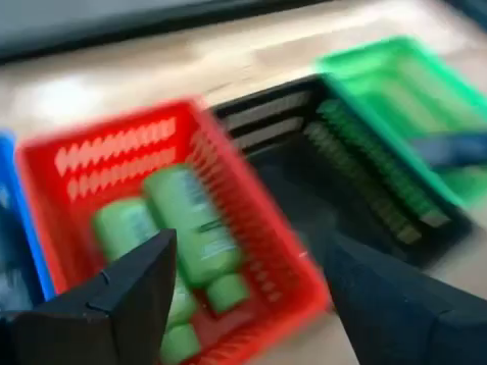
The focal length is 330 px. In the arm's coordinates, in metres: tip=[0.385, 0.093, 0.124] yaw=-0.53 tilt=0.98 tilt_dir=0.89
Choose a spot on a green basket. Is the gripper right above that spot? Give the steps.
Green basket: pixel (375, 72)
Going straight down, the gripper lands at: (194, 328)
Error right in the image ≈ 0.178 m
Error up in the image ≈ 0.256 m
Image right, in the arm's axes = (cos(yaw), sin(yaw)) = (cos(-0.53), sin(-0.53)) = (0.863, -0.506)
Image up, in the arm's axes = (-sin(yaw), cos(yaw)) = (0.506, 0.863)
Move = error right * image right + error up * image up = 0.178 * (0.863, -0.506) + 0.256 * (0.506, 0.863) = (0.283, 0.131) m
New position = tip + move = (0.385, 0.093) + (0.283, 0.131) = (0.668, 0.224) m
Length of the move = sqrt(0.283^2 + 0.131^2) = 0.312 m
Lined up (within 0.02 m)? 0.312 >= 0.02, so no
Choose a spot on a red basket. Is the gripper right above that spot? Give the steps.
Red basket: pixel (85, 166)
Going straight down, the gripper lands at: (194, 328)
Error right in the image ≈ -0.084 m
Error up in the image ≈ 0.093 m
Image right, in the arm's axes = (cos(yaw), sin(yaw)) = (cos(-0.53), sin(-0.53)) = (0.863, -0.506)
Image up, in the arm's axes = (-sin(yaw), cos(yaw)) = (0.506, 0.863)
Move = error right * image right + error up * image up = -0.084 * (0.863, -0.506) + 0.093 * (0.506, 0.863) = (-0.025, 0.123) m
New position = tip + move = (0.385, 0.093) + (-0.025, 0.123) = (0.360, 0.216) m
Length of the move = sqrt((-0.025)^2 + 0.123^2) = 0.126 m
Lined up (within 0.02 m)? 0.126 >= 0.02, so no
